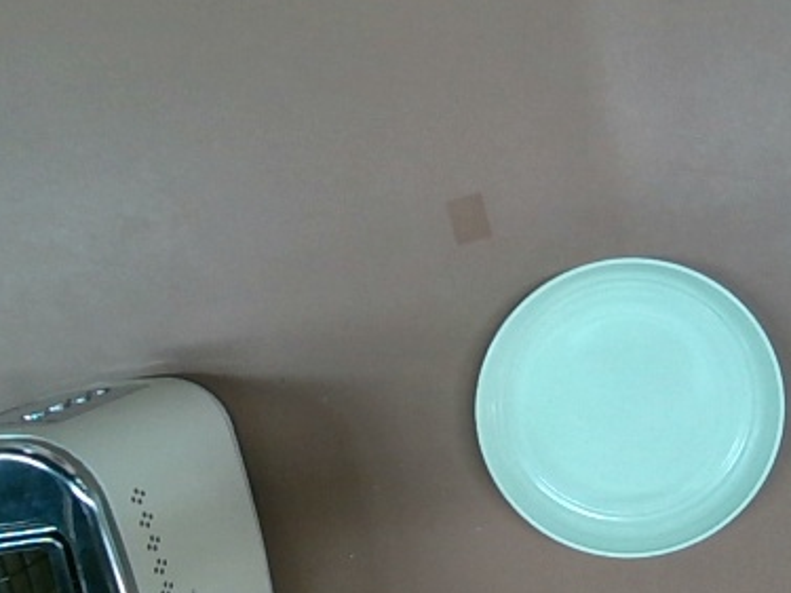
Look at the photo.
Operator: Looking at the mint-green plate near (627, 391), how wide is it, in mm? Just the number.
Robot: 200
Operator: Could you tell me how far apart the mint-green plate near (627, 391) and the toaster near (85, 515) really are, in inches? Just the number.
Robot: 12.8
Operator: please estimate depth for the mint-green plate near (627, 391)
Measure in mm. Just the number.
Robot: 544
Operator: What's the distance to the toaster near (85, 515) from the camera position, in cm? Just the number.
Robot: 39.1
